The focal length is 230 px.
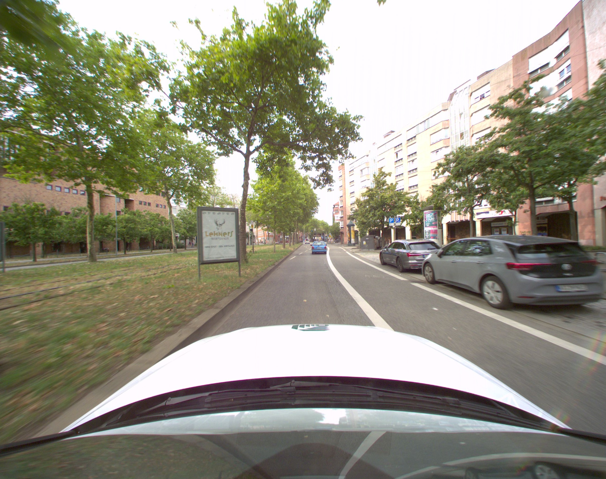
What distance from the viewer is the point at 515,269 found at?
453 centimetres

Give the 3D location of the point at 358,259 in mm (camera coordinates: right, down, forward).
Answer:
(3924, 1586, 17219)

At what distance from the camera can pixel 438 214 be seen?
20705 millimetres

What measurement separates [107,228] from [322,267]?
31886 millimetres

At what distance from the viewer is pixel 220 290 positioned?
6079 millimetres

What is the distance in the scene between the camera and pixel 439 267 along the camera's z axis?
23.0ft

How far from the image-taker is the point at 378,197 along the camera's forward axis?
27.0 metres

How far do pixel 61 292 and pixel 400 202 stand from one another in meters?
26.0

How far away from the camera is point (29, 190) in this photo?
3682cm

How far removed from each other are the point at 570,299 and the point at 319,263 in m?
11.4

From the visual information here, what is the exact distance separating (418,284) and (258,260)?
9.94 metres

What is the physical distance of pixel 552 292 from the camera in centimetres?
427

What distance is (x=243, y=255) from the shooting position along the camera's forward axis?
12.2 m

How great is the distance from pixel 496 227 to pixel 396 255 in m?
28.6

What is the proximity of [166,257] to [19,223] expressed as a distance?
15670 mm

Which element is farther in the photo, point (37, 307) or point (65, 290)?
point (65, 290)

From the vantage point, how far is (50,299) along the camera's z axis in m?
6.01

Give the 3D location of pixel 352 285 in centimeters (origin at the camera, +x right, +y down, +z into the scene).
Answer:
(148, 152, 736)

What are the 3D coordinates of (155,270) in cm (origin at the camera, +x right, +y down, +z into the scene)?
(-813, 169, 1216)

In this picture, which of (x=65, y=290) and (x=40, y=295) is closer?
(x=40, y=295)

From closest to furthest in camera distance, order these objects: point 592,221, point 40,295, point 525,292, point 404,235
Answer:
point 525,292 < point 40,295 < point 592,221 < point 404,235

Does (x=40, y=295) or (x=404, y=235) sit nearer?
(x=40, y=295)

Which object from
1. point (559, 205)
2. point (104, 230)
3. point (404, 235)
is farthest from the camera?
point (404, 235)
